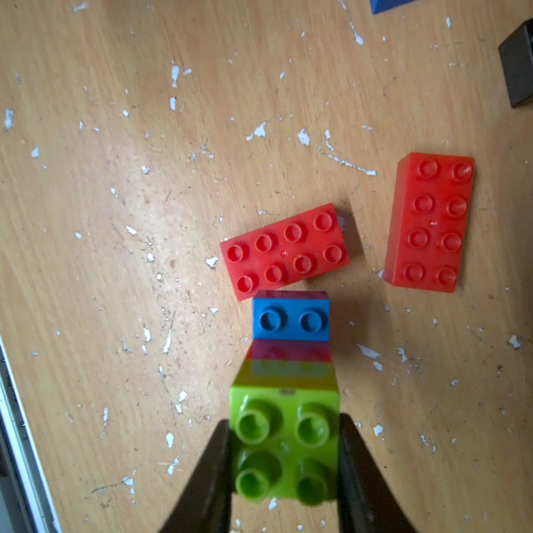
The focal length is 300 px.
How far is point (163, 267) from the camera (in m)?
0.183
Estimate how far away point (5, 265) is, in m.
0.195
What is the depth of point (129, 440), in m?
0.197
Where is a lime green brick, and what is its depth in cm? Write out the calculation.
Position in the image: (284, 418)
Endpoints: (233, 431), (337, 433)
Size in pixels = √((337 - 233)² + (433 - 431)²) = 104 px
Real size ≈ 2.8 cm
Distance from the camera = focal length × real size / size in pixels = 300 × 2.8 / 104 = 8.1 cm
